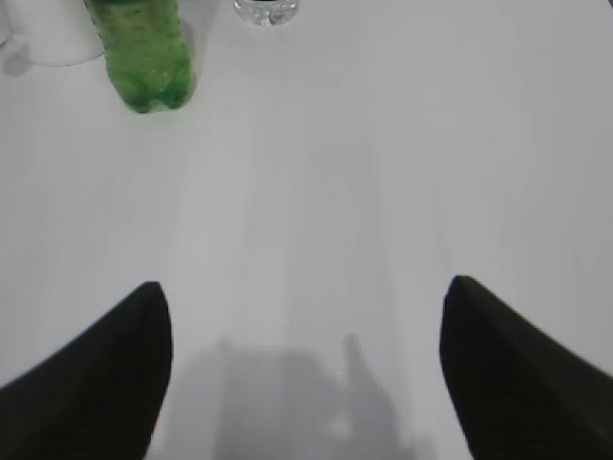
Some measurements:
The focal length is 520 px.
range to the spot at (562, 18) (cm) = 43.1
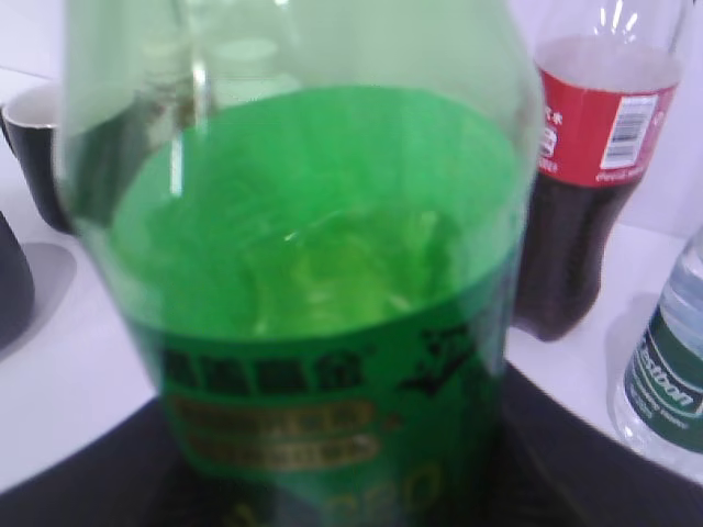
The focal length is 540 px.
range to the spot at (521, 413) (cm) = 7.9
